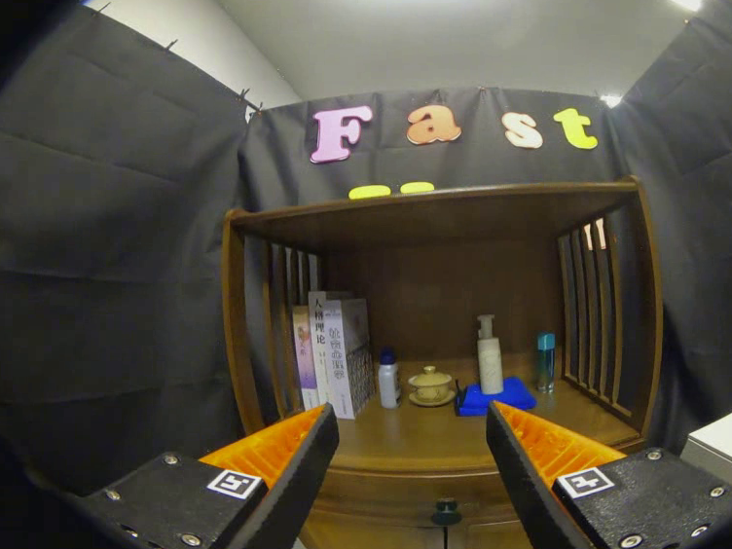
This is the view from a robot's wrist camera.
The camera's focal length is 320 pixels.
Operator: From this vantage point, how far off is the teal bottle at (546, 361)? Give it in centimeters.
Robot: Approximately 51.4 centimeters.
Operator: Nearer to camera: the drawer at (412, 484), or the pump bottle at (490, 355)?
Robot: The drawer sits closer.
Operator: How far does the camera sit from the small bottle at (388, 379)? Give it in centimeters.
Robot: Its depth is about 55.6 centimeters.
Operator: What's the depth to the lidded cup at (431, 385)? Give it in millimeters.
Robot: Somewhere near 535 millimeters.
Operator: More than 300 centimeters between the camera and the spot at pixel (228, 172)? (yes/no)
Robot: No.
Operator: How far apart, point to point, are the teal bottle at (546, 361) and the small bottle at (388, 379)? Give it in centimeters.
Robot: Straight line: 30.3 centimeters.
